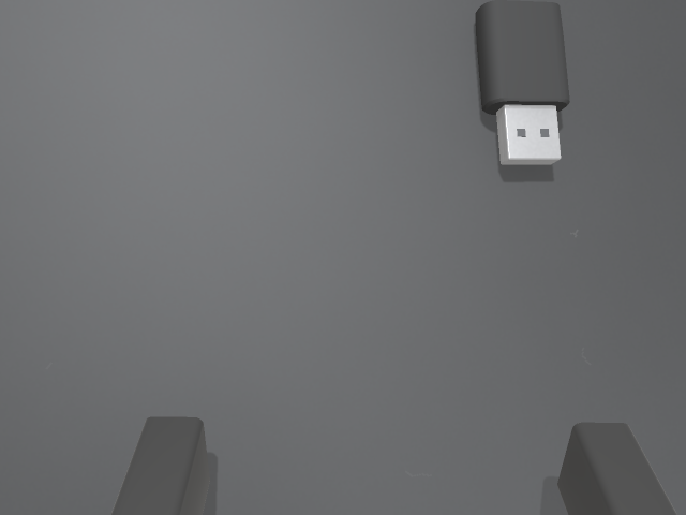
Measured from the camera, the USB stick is 135 millimeters away.
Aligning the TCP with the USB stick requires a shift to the right.
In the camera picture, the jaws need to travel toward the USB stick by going up.
